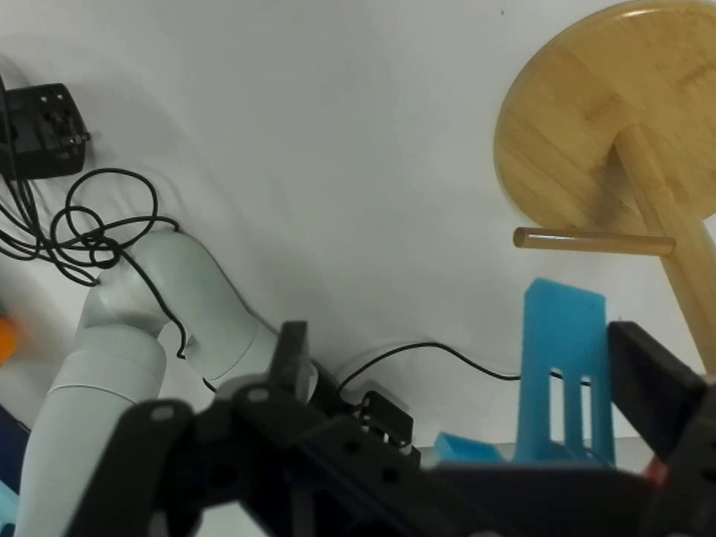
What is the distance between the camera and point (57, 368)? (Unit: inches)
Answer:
It's about 25.5 in away.
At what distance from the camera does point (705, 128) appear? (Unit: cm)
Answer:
34.4 cm.
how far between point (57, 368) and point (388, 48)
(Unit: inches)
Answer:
It's about 21.6 in.
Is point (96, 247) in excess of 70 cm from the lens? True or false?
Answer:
false
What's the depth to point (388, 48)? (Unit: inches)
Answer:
I'd say 13.9 in.
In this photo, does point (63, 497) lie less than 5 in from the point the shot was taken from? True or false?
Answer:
false
